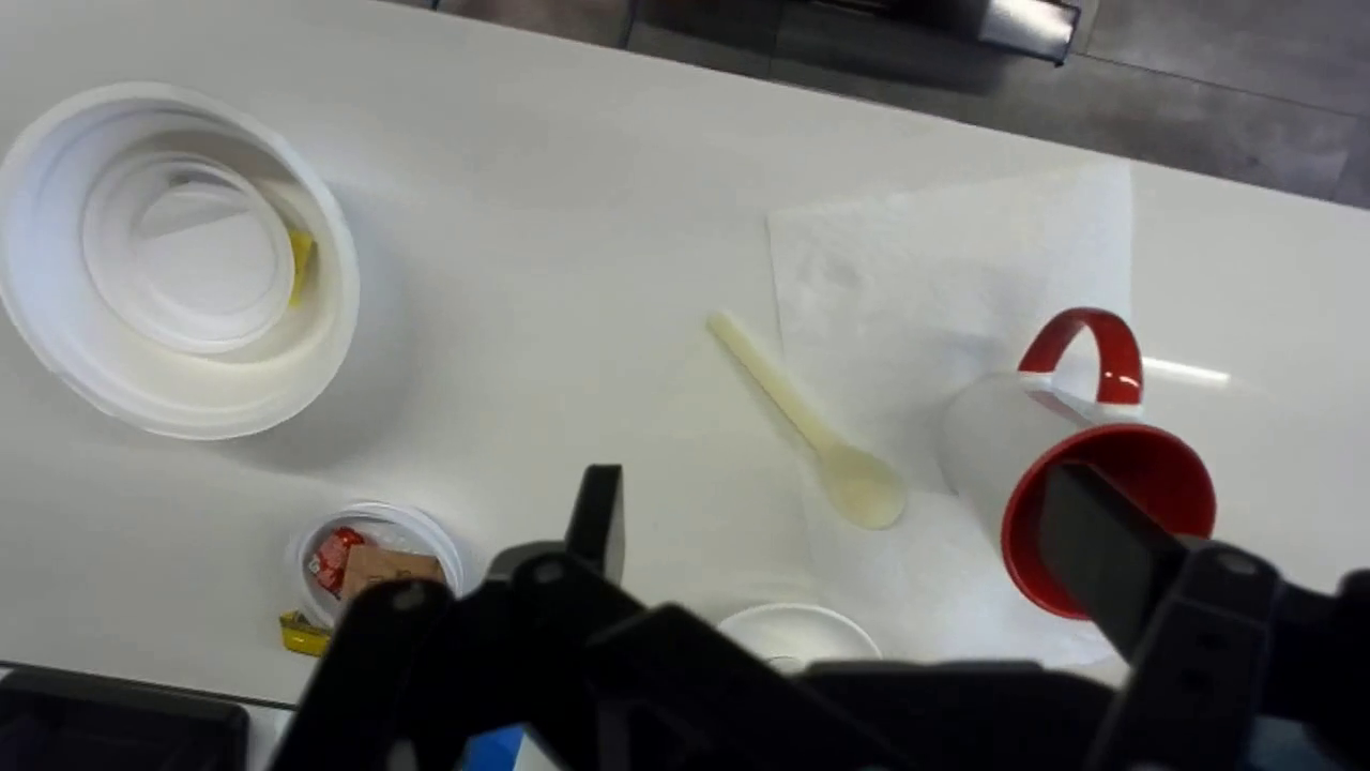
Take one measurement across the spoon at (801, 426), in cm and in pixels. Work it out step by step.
Real span ≈ 12.8 cm
Edge pixels: (735, 360), (895, 520)
Span in pixels = √((895 − 735)² + (520 − 360)²) = 226 px
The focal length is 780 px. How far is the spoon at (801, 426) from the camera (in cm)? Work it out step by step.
Depth = focal length × real span ÷ span in pixels = 780 × 12.8 ÷ 226 = 44.2 cm
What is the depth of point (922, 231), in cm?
38.8
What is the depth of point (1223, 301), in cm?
39.8
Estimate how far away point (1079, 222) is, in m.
0.385
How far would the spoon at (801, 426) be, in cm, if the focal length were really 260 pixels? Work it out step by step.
Depth = focal length × real span ÷ span in pixels = 260 × 12.8 ÷ 226 = 14.7 cm
